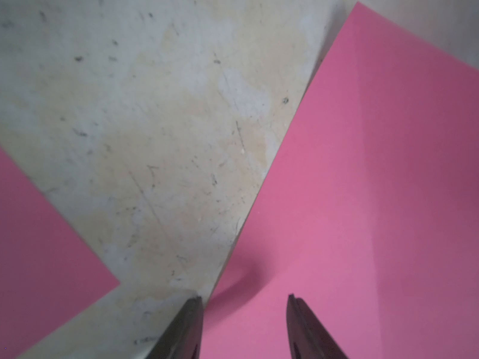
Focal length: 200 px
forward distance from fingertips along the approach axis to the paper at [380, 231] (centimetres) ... 3.9
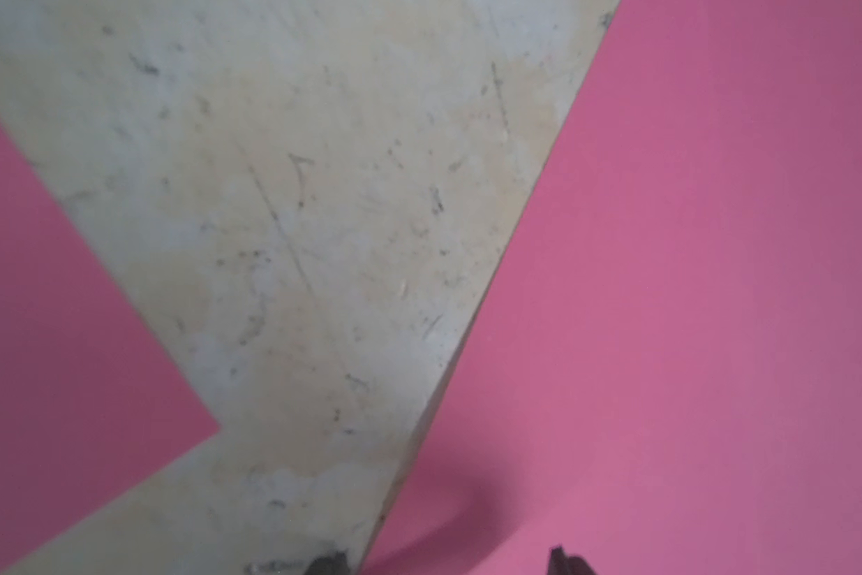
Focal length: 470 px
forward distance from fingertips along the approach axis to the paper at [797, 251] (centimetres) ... 4.9
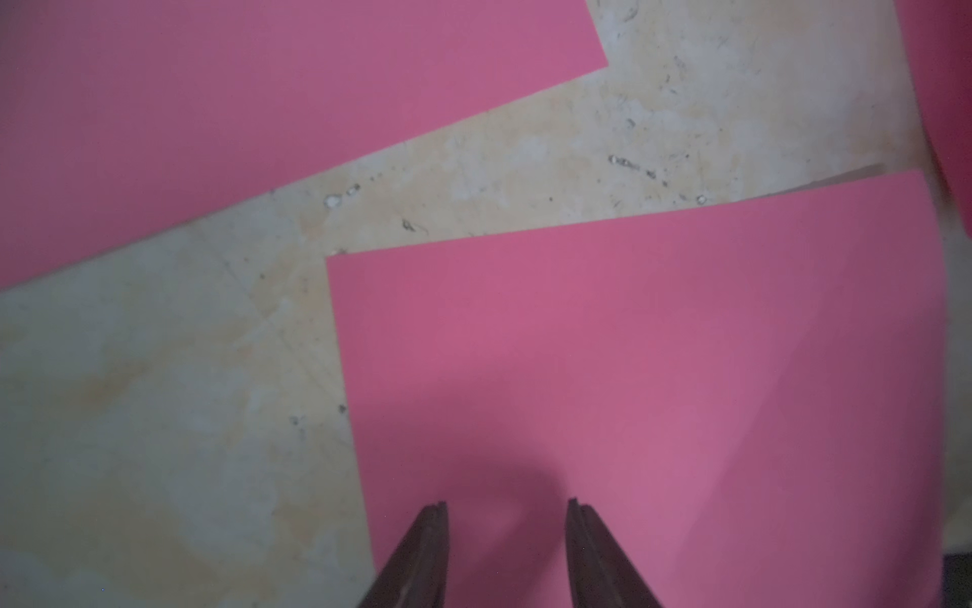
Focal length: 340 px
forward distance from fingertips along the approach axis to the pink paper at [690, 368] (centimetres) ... 2.6
